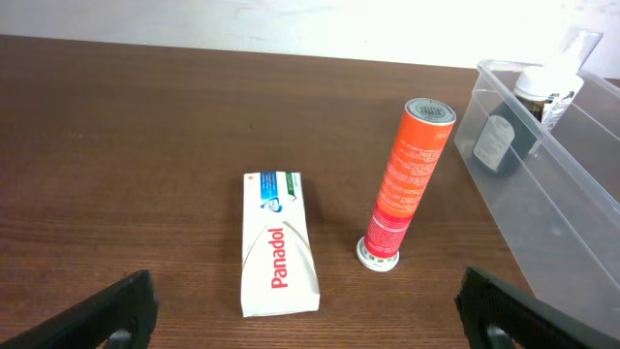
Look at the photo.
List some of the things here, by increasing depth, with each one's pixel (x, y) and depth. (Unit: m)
1. orange cylindrical tube: [426, 124], 0.162 m
2. white Panadol box: [279, 273], 0.210 m
3. clear plastic bin: [558, 213], 0.230 m
4. dark bottle: [504, 140], 0.298 m

